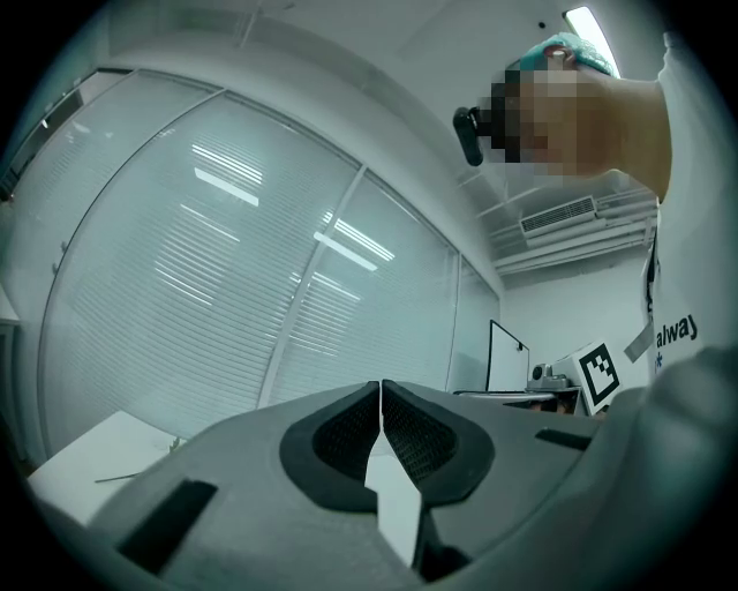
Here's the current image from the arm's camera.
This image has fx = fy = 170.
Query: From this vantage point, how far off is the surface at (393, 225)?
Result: 107.9 cm
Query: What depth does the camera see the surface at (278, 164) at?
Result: 69.8 cm
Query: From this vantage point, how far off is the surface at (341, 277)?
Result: 81.8 cm
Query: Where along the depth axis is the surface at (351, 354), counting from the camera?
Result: 77.7 cm
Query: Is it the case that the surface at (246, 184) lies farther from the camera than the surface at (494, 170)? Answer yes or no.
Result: no
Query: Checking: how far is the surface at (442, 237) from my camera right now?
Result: 137.8 cm
